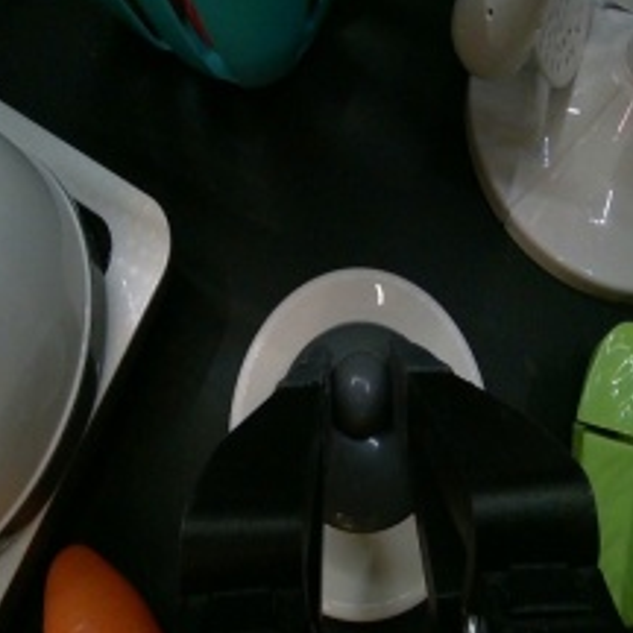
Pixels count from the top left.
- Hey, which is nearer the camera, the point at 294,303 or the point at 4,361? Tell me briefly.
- Going with the point at 4,361.
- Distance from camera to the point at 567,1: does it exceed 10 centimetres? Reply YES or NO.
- YES
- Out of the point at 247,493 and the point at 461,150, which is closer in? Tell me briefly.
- The point at 247,493, I think.
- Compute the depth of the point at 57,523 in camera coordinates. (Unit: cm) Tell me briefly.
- I'd say 17.7 centimetres.
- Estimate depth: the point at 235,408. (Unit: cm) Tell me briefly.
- Maybe 18.1 centimetres.
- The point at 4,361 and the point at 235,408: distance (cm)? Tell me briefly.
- ~7.6 centimetres
